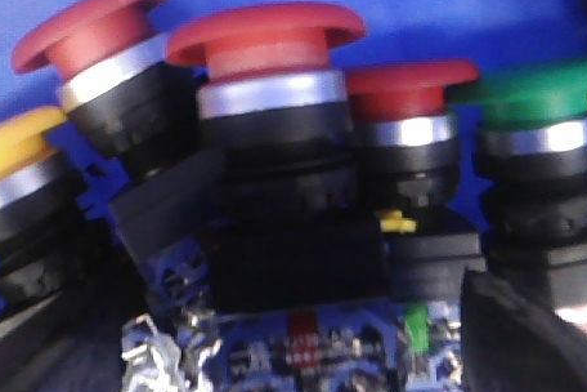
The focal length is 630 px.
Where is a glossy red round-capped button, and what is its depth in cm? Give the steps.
Position in the image: (107, 22)
Opposite edges: (78, 3), (106, 56)
Size in the image = sqrt((106 - 78)^2 + (56 - 3)^2) = 60 px
Physical size: about 1.2 cm
Distance from the camera = focal length * physical size / size in the image = 630 * 1.2 / 60 = 12.6 cm
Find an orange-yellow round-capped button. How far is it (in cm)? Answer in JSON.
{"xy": [16, 143], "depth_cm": 13.2}
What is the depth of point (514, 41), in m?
0.162
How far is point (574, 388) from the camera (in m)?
0.076
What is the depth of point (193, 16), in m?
0.158
